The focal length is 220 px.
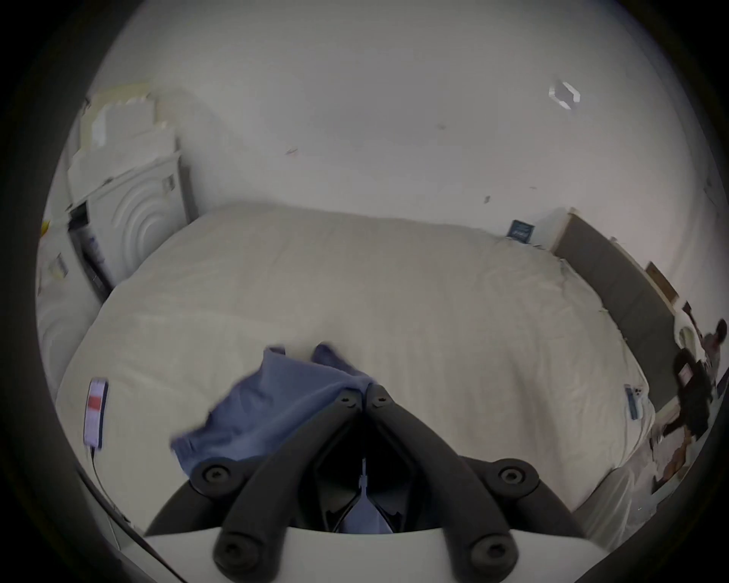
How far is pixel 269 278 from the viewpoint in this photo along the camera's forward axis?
55.3 centimetres

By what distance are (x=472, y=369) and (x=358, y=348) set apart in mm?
257

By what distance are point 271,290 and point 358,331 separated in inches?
9.85

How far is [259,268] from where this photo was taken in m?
0.582

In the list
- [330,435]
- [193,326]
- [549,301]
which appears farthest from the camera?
[549,301]

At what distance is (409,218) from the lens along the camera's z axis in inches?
40.51

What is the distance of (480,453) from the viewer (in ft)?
0.925

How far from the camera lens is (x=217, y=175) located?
2.705ft

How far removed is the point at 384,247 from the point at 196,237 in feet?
2.497

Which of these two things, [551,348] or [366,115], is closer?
[551,348]

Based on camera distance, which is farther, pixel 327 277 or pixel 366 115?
pixel 366 115

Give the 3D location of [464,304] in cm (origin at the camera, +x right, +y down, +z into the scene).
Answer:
(28.5, 3.7, 57.5)

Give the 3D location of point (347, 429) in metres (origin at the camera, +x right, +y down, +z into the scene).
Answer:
(-0.007, 0.054, 0.074)

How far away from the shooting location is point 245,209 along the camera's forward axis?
0.915 m

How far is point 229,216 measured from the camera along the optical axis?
2.760 ft

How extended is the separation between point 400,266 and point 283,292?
0.372 meters

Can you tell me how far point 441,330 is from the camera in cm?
49.6

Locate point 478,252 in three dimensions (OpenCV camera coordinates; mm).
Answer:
(500, -176, 856)

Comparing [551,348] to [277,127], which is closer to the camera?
[551,348]

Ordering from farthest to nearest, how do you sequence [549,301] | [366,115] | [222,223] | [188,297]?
1. [222,223]
2. [366,115]
3. [549,301]
4. [188,297]

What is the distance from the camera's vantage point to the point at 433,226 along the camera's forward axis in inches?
39.25

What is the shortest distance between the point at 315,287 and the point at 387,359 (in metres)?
0.263

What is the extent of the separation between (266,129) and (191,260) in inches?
25.86
